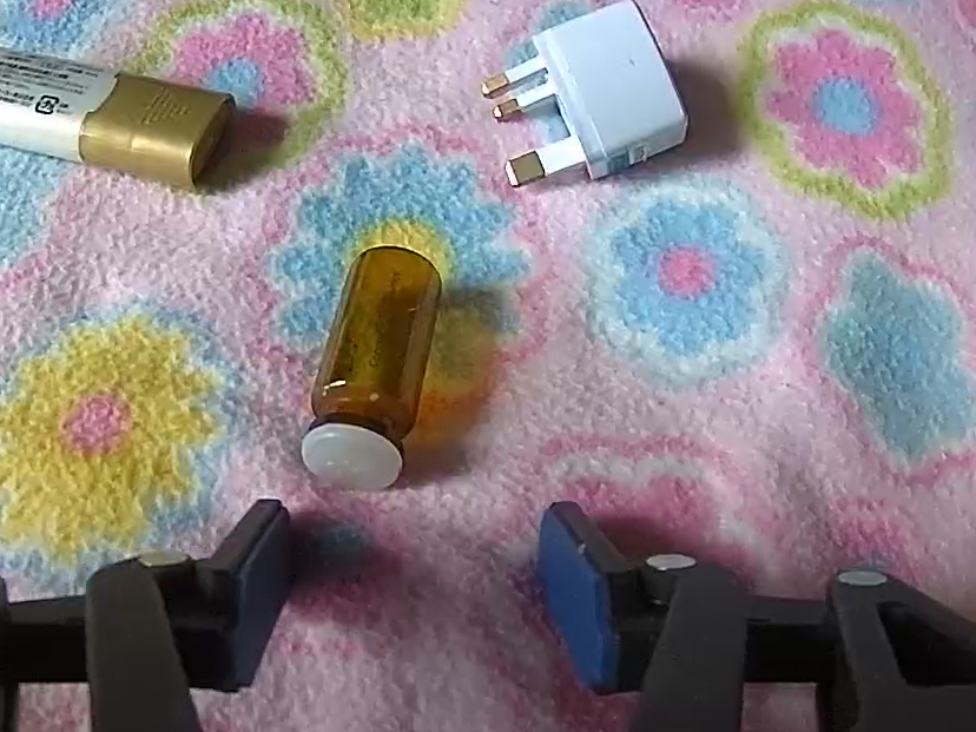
Comparing how far the white plug located at [597, 65] and the brown vial located at [368, 384] are from the camera, the farther is the white plug.
In camera coordinates, the pink flowered blanket located at [970, 299] has a depth of 19 cm.
The brown vial located at [368, 384] is approximately 2 cm in width.
